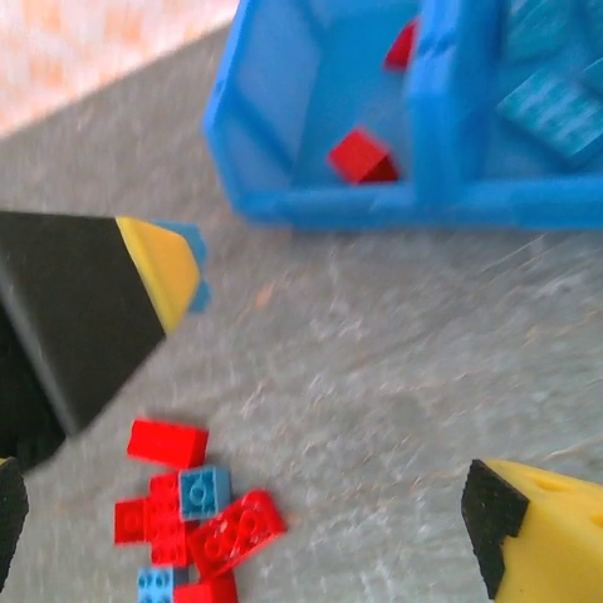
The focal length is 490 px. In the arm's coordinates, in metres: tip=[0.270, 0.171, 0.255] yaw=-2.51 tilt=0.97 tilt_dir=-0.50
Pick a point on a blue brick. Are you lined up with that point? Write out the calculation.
Blue brick: pixel (204, 484)
Going straight down, the gripper lands at: (462, 492)
Offset right in the picture ≈ -0.168 m
Offset up in the picture ≈ 0.008 m
Picture right, in the arm's axes = (cos(yaw), sin(yaw)) = (cos(-2.51), sin(-2.51)) = (-0.807, -0.590)
Picture up, in the arm's axes = (-sin(yaw), cos(yaw)) = (0.590, -0.807)
Move = offset right * picture right + offset up * picture up = -0.168 * (-0.807, -0.590) + 0.008 * (0.590, -0.807) = (0.140, 0.093) m
New position = tip + move = (0.270, 0.171) + (0.140, 0.093) = (0.410, 0.264) m
Length of the move = sqrt(0.140^2 + 0.093^2) = 0.168 m
Lined up (within 0.02 m)? 0.168 >= 0.02, so no
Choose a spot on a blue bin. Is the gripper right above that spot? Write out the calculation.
Blue bin: pixel (302, 78)
Going straight down, the gripper lands at: (462, 492)
Offset right in the picture ≈ -0.071 m
Offset up in the picture ≈ 0.338 m
Picture right, in the arm's axes = (cos(yaw), sin(yaw)) = (cos(-2.51), sin(-2.51)) = (-0.807, -0.590)
Picture up, in the arm's axes = (-sin(yaw), cos(yaw)) = (0.590, -0.807)
Move = offset right * picture right + offset up * picture up = -0.071 * (-0.807, -0.590) + 0.338 * (0.590, -0.807) = (0.257, -0.231) m
New position = tip + move = (0.270, 0.171) + (0.257, -0.231) = (0.527, -0.060) m
Length of the move = sqrt(0.257^2 + (-0.231)^2) = 0.346 m
Lined up (within 0.02 m)? 0.346 >= 0.02, so no
